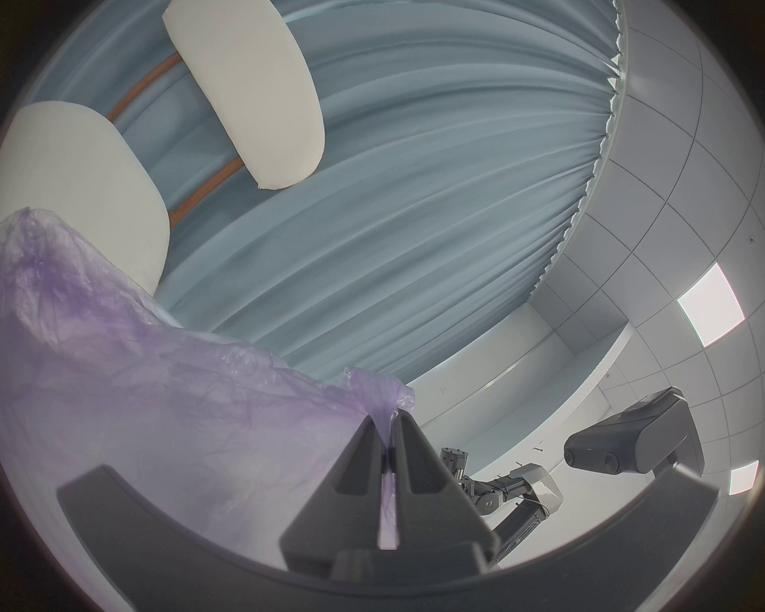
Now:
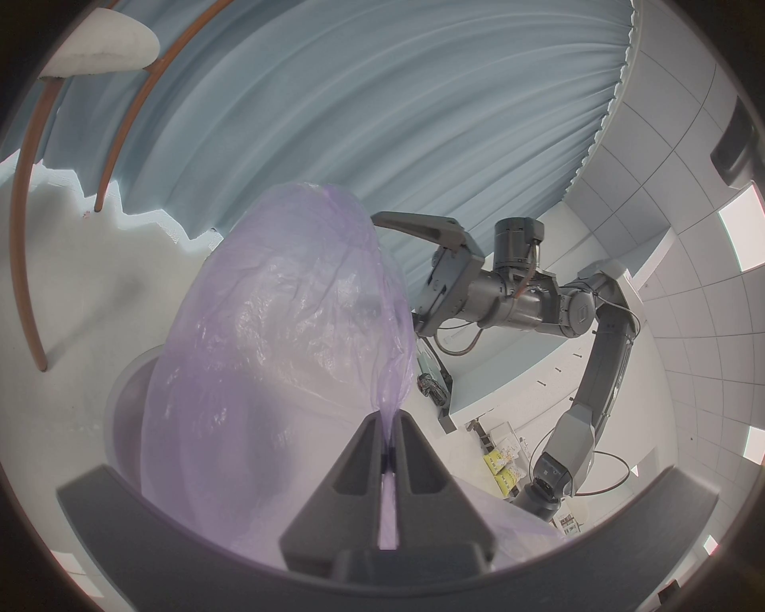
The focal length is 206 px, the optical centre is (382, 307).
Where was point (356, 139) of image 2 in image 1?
[328, 294]
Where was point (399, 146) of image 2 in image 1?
[366, 291]
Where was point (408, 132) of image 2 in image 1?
[375, 281]
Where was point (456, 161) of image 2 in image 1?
[417, 297]
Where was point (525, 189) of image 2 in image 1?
[486, 303]
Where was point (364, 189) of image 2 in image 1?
[333, 324]
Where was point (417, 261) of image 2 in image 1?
[382, 366]
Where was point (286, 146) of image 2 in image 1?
[273, 288]
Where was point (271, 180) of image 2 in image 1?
[258, 313]
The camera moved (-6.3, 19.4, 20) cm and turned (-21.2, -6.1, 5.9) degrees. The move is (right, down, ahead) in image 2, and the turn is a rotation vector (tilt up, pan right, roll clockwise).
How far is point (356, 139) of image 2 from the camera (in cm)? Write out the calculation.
Same point in image 1: (328, 294)
Lens distortion: too large to triangulate
Estimated depth: about 50.4 cm
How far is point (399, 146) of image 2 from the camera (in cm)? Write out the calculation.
Same point in image 1: (366, 291)
Lens distortion: too large to triangulate
Estimated depth: about 63.1 cm
